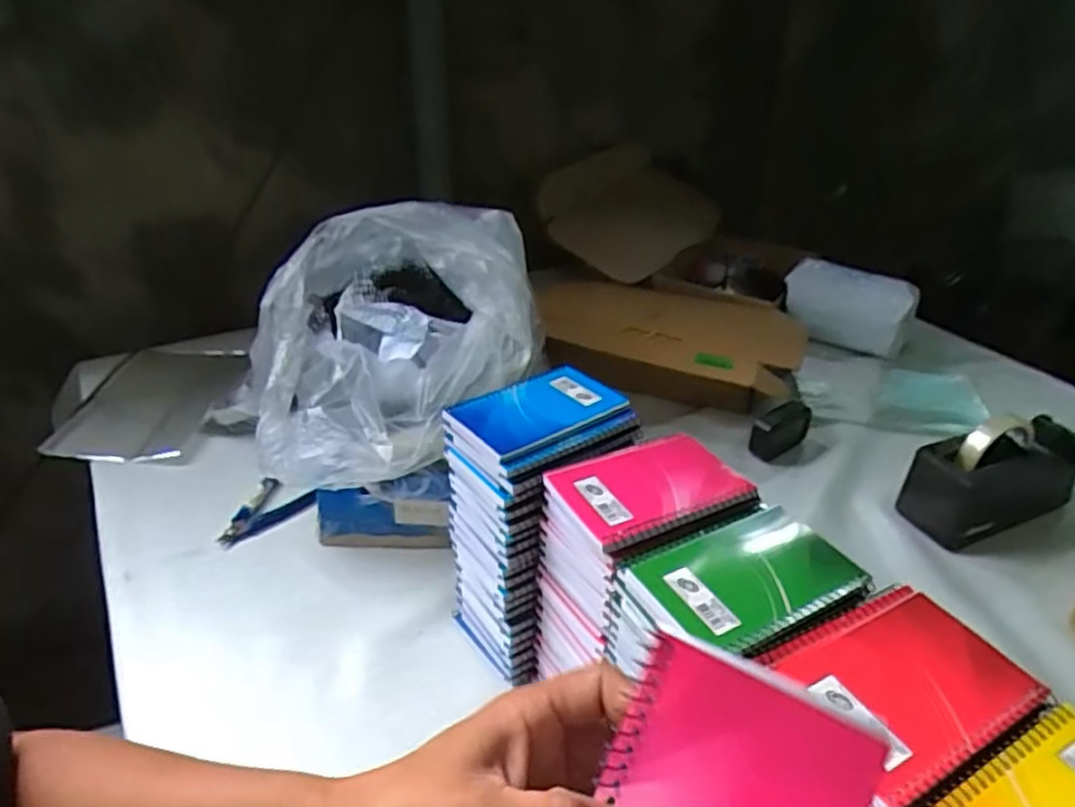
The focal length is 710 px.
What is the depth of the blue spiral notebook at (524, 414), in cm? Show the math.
Endpoints: (471, 444), (617, 391)
Physical span ≈ 12.6 cm
Apparent span = sqrt((617 - 471)^2 + (444 - 391)^2) = 155 px
Depth = focal length * physical span / apparent span = 710 * 12.6 / 155 = 57.7 cm
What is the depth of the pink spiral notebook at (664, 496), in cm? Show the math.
Endpoints: (578, 533), (744, 477)
Physical span ≈ 12.6 cm
Apparent span = sqrt((744 - 578)^2 + (533 - 477)^2) = 175 px
Depth = focal length * physical span / apparent span = 710 * 12.6 / 175 = 51.1 cm
